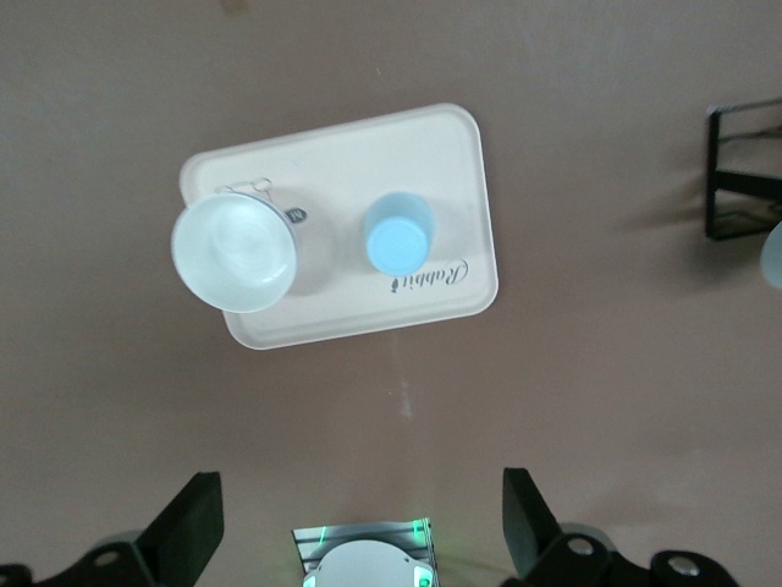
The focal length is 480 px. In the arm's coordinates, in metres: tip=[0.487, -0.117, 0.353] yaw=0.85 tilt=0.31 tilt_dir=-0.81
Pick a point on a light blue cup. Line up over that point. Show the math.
Light blue cup: at (400, 220)
Going straight down, the gripper lands at: (391, 249)
Error right in the picture: about 0.008 m
Error up in the picture: about 0.026 m
Picture right, in the arm's axes = (cos(yaw), sin(yaw)) = (cos(0.85), sin(0.85)) = (0.660, 0.751)
Picture up, in the arm's axes = (-sin(yaw), cos(yaw)) = (-0.751, 0.660)
Move = error right * picture right + error up * picture up = 0.008 * (0.660, 0.751) + 0.026 * (-0.751, 0.660) = (-0.014, 0.023) m
Goal = tip + move = (0.487, -0.117) + (-0.014, 0.023) = (0.473, -0.094) m
Length of the move = sqrt((-0.014)^2 + 0.023^2) = 0.027 m
Lined up to begin with (within 0.02 m)? 0.027 >= 0.02, so no
